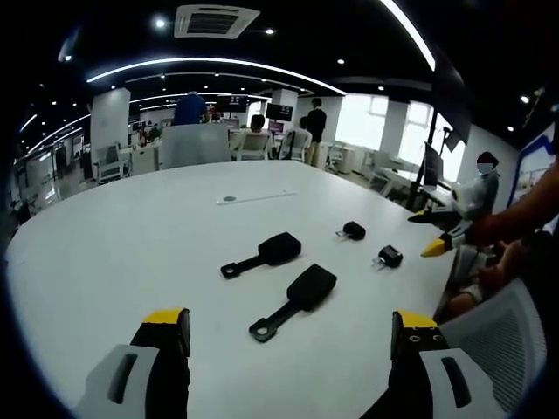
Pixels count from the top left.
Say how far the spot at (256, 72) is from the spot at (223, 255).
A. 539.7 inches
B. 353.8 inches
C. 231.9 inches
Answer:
C
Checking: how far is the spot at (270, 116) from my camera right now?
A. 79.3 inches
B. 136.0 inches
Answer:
B
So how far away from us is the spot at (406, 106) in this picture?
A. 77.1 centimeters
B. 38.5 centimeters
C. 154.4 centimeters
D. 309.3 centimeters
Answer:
D
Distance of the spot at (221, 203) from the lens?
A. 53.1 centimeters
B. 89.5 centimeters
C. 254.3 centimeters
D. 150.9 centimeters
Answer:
A
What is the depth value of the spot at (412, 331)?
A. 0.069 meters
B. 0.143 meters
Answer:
A
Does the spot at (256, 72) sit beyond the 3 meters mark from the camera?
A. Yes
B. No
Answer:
A
